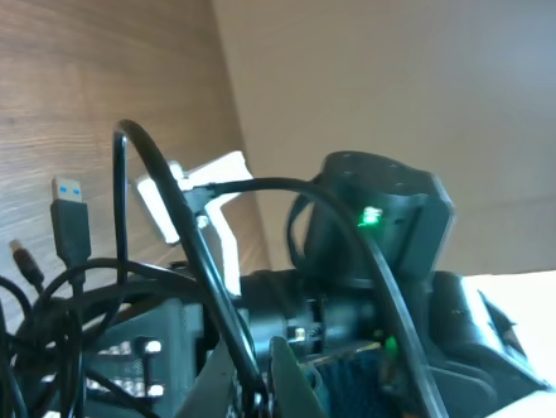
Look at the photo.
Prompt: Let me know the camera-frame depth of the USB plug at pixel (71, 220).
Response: About 0.188 m.

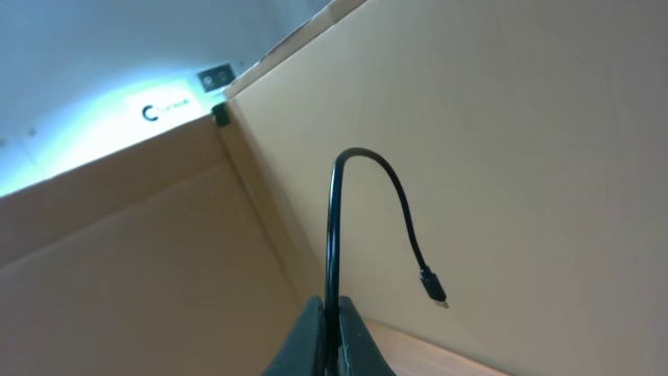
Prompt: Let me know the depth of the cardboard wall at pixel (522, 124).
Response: About 0.457 m.

